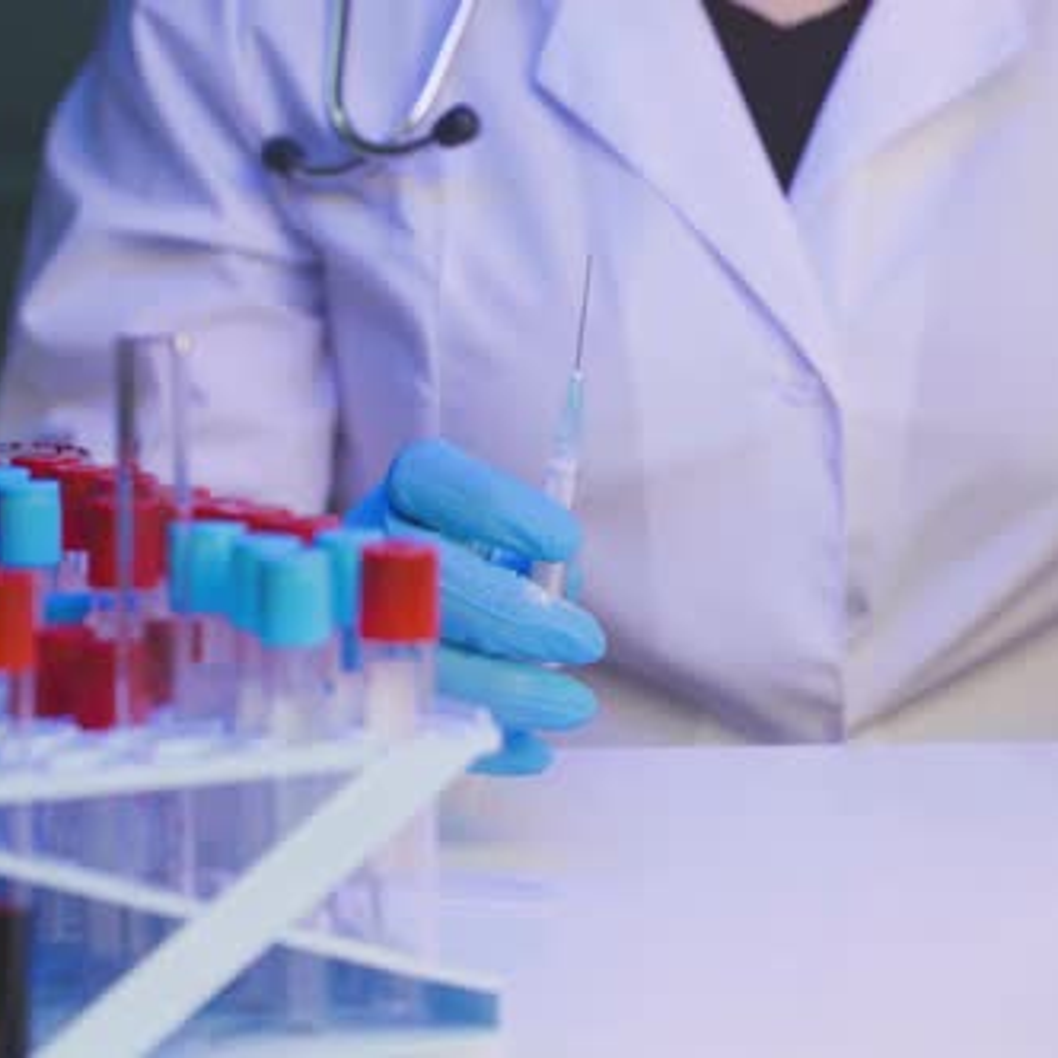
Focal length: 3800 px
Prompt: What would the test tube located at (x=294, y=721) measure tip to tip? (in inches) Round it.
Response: about 4 inches

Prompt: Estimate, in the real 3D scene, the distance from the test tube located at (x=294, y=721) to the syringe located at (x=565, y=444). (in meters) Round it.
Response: about 0.28 meters

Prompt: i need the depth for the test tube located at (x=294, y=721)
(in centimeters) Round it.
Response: about 85 centimeters

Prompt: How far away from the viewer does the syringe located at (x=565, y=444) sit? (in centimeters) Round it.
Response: about 112 centimeters

